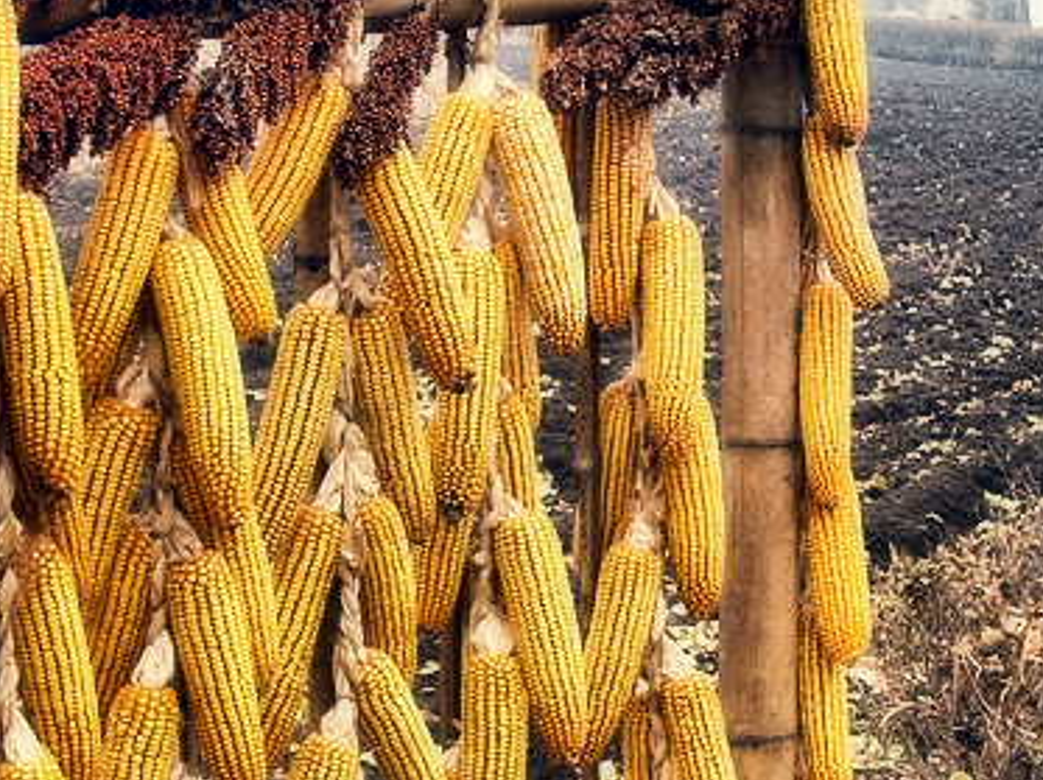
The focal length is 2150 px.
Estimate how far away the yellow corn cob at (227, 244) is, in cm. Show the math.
Edges: (187, 125), (246, 340)
Physical size: about 30.6 cm
Size in pixels = sqrt((246 - 187)^2 + (340 - 125)^2) = 223 px
Depth = focal length * physical size / size in pixels = 2150 * 30.6 / 223 = 295.0 cm
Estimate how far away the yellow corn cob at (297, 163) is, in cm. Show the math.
Edges: (336, 75), (255, 228)
Physical size: about 25.0 cm
Size in pixels = sqrt((336 - 255)^2 + (228 - 75)^2) = 173 px
Depth = focal length * physical size / size in pixels = 2150 * 25.0 / 173 = 310.7 cm
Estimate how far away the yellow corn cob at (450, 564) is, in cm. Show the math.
Edges: (453, 514), (425, 629)
Physical size: about 19.2 cm
Size in pixels = sqrt((453 - 425)^2 + (629 - 514)^2) = 118 px
Depth = focal length * physical size / size in pixels = 2150 * 19.2 / 118 = 349.8 cm
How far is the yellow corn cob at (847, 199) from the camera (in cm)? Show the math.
Edges: (814, 113), (865, 310)
Physical size: about 38.2 cm
Size in pixels = sqrt((865 - 814)^2 + (310 - 113)^2) = 203 px
Depth = focal length * physical size / size in pixels = 2150 * 38.2 / 203 = 404.6 cm
